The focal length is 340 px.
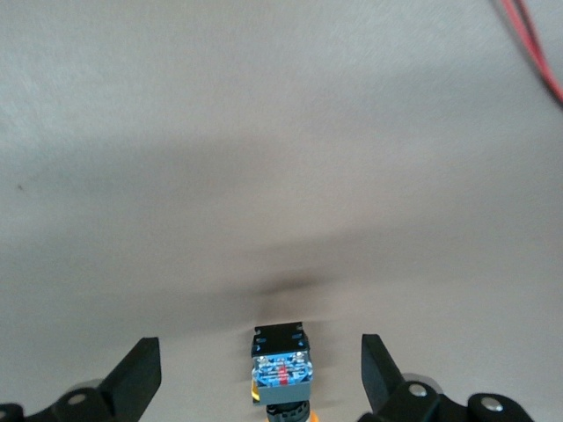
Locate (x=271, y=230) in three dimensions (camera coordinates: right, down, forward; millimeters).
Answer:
(-8, 10, 204)

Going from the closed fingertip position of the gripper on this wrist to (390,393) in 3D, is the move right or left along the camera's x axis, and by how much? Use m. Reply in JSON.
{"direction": "right", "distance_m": 0.045}

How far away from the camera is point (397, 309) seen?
228 millimetres

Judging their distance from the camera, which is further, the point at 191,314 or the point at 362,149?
the point at 191,314

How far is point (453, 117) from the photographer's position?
0.188m

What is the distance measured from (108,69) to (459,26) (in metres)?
0.180

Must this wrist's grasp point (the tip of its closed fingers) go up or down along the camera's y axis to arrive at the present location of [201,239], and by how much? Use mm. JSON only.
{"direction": "up", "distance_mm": 47}

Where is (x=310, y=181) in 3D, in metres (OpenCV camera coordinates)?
(0.015, -0.019, 0.195)

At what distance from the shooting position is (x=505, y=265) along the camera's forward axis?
221 millimetres

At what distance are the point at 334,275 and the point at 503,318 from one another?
0.127 metres

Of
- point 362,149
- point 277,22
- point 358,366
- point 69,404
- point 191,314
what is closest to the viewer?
point 69,404

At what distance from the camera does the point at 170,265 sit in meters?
0.207

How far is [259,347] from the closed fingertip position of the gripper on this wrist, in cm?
5.0

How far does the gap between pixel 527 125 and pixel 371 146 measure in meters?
0.090

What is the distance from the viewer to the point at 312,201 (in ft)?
0.655

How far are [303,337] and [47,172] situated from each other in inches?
6.98

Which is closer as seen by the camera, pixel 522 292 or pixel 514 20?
pixel 514 20

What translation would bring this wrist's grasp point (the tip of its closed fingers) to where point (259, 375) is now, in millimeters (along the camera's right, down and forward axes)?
(-4, 36, 43)

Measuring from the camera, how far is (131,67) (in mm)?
170

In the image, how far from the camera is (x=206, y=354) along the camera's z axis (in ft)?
0.760

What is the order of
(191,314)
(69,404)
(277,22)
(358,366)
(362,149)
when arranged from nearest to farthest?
(69,404), (277,22), (362,149), (191,314), (358,366)

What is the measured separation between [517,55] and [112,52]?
0.209 meters

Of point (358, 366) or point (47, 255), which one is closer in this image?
point (47, 255)

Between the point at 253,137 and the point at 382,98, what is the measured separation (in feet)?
0.237

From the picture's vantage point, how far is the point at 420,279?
22.1 centimetres

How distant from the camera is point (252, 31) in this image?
168 millimetres

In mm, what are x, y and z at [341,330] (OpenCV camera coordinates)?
(39, 79, 232)
